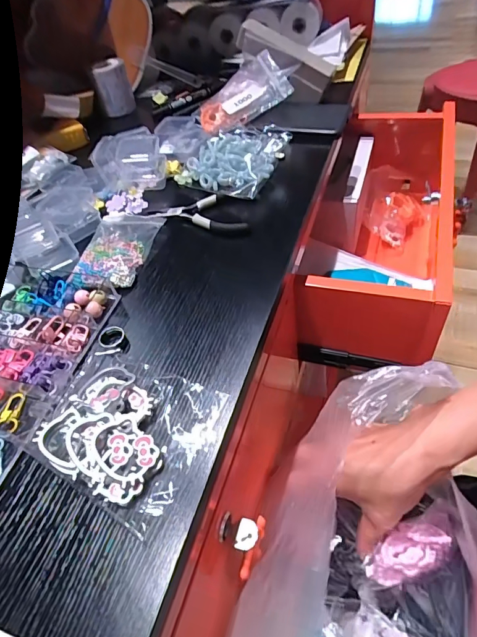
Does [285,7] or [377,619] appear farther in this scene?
[285,7]

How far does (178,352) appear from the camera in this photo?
313 mm

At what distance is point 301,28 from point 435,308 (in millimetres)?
482

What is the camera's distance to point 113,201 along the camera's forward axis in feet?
1.472

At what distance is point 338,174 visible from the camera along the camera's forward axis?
0.586 meters

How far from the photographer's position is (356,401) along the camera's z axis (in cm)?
32.5

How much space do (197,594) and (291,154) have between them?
472mm

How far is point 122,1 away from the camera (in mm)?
570

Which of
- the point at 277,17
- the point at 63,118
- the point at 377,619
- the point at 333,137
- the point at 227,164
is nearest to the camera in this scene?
the point at 377,619

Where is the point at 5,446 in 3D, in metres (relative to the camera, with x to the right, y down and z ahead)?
(-0.155, 0.085, 0.275)

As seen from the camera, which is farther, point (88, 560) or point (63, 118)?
point (63, 118)

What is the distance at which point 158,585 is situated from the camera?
0.711 feet

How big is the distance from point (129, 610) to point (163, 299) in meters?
0.221

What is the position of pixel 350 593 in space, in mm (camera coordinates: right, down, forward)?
(103, 255, 383)

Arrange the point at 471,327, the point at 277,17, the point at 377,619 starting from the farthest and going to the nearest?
1. the point at 471,327
2. the point at 277,17
3. the point at 377,619

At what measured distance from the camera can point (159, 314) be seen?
0.345 m

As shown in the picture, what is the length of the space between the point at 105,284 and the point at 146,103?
0.406 metres

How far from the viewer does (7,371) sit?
0.308 metres

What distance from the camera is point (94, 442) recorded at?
0.249 meters

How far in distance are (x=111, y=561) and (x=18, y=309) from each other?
0.227 metres

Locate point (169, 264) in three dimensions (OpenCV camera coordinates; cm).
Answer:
(-6.4, -5.0, 38.5)

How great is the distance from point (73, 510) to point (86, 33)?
0.631 metres

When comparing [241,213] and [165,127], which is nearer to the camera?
[241,213]
